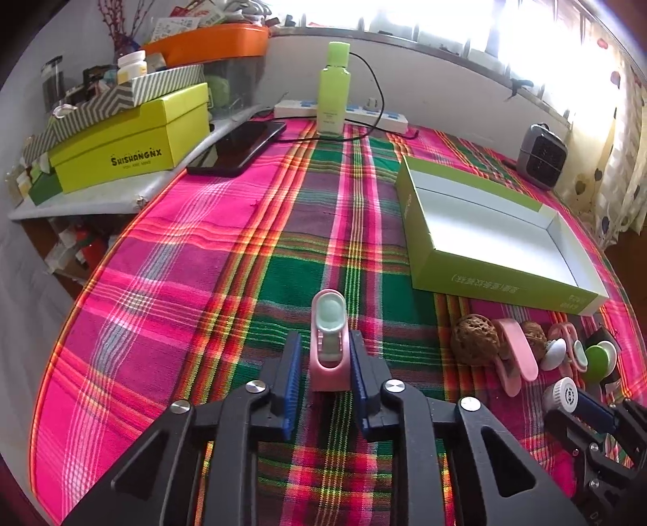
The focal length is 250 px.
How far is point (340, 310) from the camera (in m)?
0.12
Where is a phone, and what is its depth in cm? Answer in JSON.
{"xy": [227, 158], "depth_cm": 24.9}
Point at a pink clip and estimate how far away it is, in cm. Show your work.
Pixel: (328, 320)
Edges: (310, 340), (349, 340)
Apparent span = 349 - 310 = 39 px
Physical span ≈ 1.8 cm
Depth = focal length · physical span / apparent span = 250 · 1.8 / 39 = 11.5 cm
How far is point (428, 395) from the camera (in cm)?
11.3
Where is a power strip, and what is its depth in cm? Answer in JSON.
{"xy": [396, 123], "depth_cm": 38.4}
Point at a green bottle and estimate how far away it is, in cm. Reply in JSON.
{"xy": [335, 77], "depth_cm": 26.8}
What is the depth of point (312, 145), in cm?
30.5
